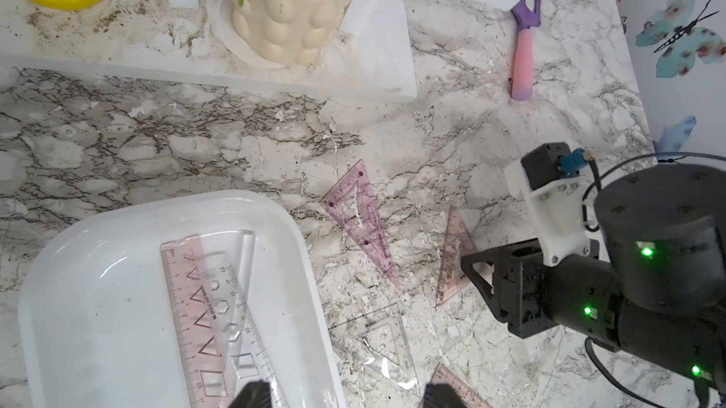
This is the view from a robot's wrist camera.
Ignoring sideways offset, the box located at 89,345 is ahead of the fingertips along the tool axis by 0.104 metres.
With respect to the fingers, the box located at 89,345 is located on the left.
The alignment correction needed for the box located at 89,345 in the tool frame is 0.182 metres left and 0.094 metres down.
